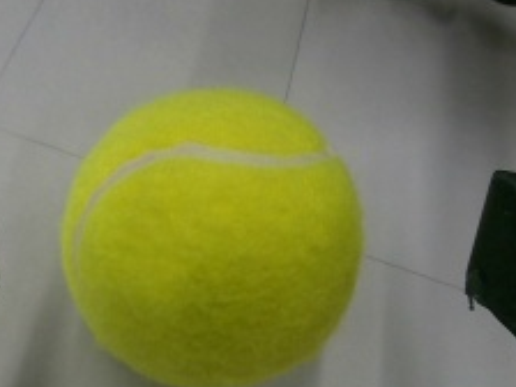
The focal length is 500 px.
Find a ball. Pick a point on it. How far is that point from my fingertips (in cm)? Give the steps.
Where the fingertips would meet: at (222, 211), depth ≈ 10.8 cm
Ball: at (213, 224), depth ≈ 8.4 cm
Forward = object depth − fingertip depth = 8.4 − 10.8 = -2.4 cm
Right of the fingertips ≈ -0.3 cm
Down from the fingertips ≈ 0.3 cm
Distance = √(forward² + right² + down²) = √((-2.4)² + (-0.3)² + 0.3²) = 2.4 cm
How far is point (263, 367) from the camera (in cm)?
9.4
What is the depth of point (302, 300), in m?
0.089
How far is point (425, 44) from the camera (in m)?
0.211
